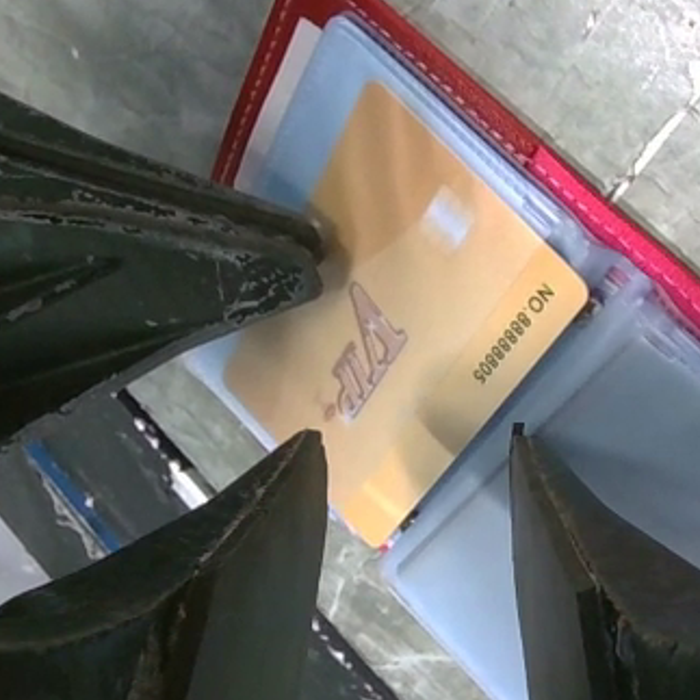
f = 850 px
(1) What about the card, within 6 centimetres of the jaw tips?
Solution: Yes.
